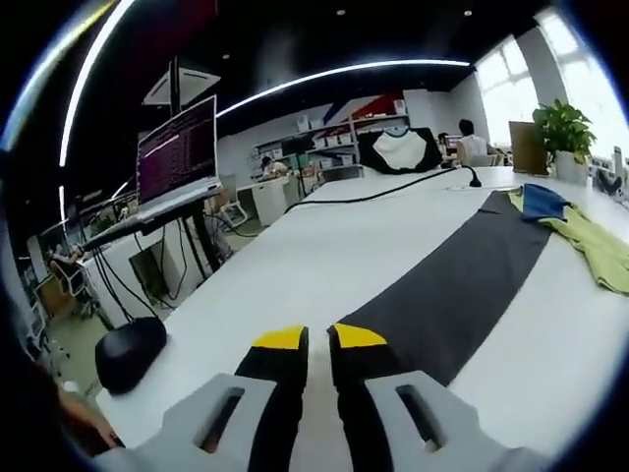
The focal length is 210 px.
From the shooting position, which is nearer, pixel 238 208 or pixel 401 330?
pixel 401 330

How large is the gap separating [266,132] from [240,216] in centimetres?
419.9

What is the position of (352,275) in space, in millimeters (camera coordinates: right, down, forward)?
(30, 41, 199)

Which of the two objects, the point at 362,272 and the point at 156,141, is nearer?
the point at 362,272

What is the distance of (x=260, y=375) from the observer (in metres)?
0.062

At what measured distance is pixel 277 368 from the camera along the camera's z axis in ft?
0.222

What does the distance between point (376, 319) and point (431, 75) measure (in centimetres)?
545.2

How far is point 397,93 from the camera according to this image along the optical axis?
4.105 meters

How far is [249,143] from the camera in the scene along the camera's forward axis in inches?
216.24

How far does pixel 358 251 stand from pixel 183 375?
22.3 cm

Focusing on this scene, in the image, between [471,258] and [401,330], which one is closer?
[401,330]

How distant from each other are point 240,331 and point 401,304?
129 mm

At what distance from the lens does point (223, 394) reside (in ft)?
0.156

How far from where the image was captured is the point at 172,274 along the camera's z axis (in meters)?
1.500

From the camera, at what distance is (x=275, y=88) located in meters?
3.202

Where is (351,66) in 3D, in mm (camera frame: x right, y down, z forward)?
(527, -2959, 2748)

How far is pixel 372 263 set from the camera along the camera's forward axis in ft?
0.698
